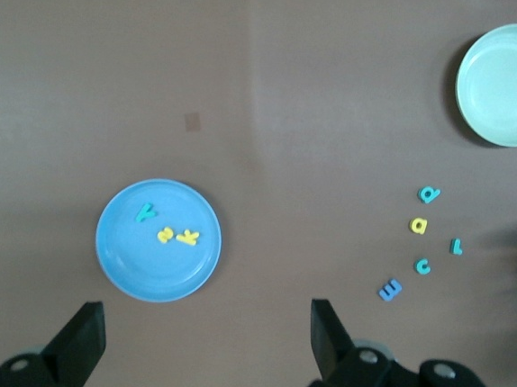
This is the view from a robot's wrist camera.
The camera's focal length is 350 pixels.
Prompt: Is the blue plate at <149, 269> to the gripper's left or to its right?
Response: left

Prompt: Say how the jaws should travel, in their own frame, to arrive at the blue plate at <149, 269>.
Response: 4.9 inches to the left / 5.1 inches down / 15.9 inches forward

